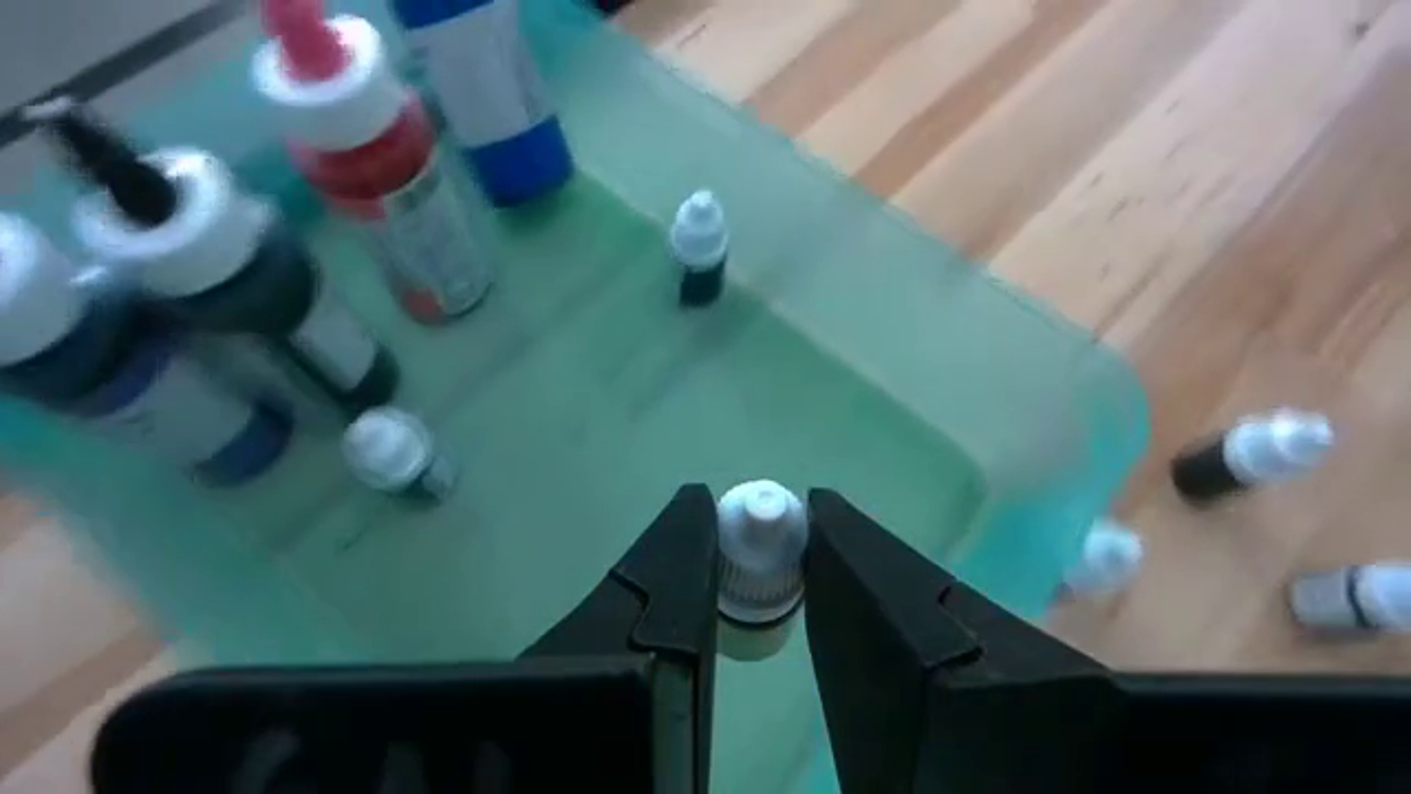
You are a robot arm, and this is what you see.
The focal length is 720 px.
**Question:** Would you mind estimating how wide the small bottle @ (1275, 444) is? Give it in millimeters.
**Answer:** 18

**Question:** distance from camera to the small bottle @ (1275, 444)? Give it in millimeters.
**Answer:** 199

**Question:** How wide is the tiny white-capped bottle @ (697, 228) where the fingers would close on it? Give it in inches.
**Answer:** 0.7

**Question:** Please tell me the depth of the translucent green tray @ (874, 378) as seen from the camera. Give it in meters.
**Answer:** 0.244

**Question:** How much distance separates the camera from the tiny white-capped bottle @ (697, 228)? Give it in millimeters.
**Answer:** 214

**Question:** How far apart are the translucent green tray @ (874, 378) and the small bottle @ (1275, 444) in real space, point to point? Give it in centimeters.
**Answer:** 11.5

